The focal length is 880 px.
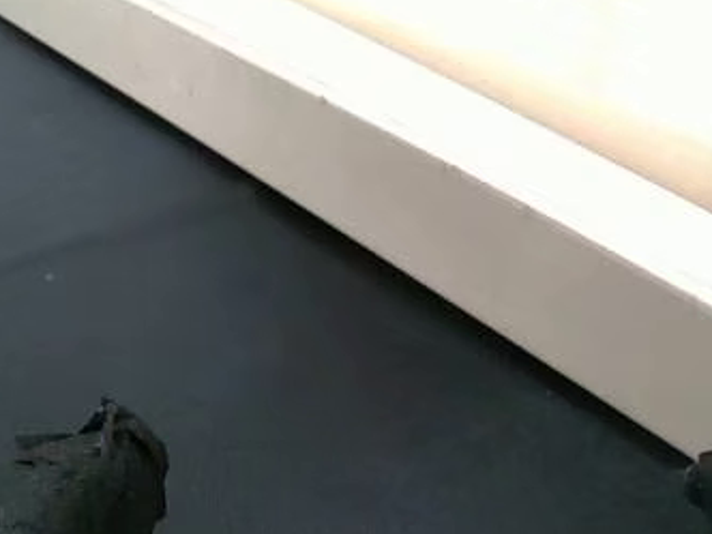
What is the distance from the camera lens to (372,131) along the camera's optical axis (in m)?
0.21

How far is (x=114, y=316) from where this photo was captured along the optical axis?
208 mm

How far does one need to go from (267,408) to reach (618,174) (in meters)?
0.09

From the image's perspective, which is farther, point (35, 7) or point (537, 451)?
point (35, 7)

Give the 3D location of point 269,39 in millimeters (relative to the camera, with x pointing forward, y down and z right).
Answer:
(259, -65, -25)

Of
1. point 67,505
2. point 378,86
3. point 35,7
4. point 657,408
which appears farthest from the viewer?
point 35,7

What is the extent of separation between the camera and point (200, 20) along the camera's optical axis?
26.6cm

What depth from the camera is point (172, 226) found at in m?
0.24

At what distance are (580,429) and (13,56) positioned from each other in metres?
0.24

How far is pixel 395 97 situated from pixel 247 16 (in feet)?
0.23

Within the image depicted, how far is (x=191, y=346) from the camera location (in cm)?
20.1

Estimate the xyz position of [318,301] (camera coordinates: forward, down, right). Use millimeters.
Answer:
(214, 8, -9)

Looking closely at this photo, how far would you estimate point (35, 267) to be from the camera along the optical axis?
222 millimetres

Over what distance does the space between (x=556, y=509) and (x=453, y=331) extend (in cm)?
5.4

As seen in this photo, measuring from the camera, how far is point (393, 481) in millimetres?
173

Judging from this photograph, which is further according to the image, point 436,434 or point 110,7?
point 110,7

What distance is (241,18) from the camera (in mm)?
273

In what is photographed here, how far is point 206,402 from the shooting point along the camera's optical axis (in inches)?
7.41

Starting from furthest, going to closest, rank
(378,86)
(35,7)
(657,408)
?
(35,7)
(378,86)
(657,408)

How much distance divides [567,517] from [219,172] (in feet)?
0.47

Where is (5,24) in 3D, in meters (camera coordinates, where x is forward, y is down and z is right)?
(0.342, -0.090, -0.131)

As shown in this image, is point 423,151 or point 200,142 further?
point 200,142

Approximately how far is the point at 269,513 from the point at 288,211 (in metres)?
0.10
